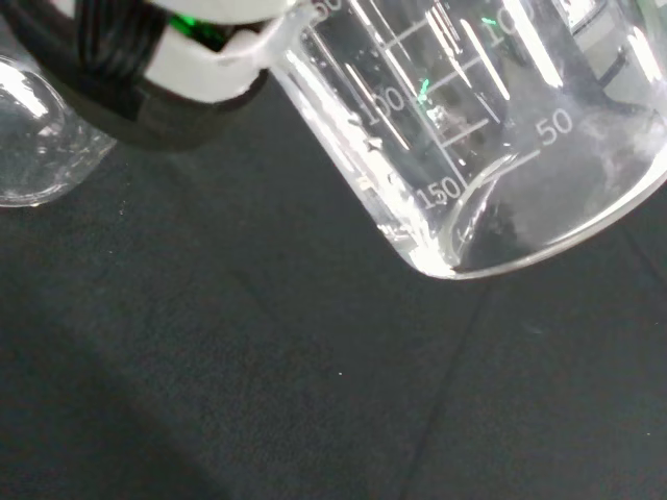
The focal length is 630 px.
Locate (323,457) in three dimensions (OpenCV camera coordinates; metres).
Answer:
(-0.005, 0.079, 0.242)

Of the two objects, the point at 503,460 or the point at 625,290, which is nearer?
the point at 503,460

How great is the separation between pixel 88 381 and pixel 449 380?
174mm

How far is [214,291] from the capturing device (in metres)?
0.238

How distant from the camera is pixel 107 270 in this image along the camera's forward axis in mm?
214

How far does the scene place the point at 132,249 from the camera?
0.731 ft

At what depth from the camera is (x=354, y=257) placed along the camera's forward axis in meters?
0.297

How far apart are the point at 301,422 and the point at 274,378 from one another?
20 millimetres

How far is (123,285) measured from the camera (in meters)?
0.215

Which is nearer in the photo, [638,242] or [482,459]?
[482,459]

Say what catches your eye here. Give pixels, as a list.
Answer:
- held beaker [468, 124]
- standing beaker [32, 134]

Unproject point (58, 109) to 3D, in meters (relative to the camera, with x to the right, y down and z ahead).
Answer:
(-0.094, -0.048, 0.218)

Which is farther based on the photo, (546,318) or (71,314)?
(546,318)

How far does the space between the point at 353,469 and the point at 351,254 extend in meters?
0.096

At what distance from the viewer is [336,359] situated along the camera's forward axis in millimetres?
265

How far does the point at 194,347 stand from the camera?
0.734 ft

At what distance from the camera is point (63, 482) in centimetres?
18.0

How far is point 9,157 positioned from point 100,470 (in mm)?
102
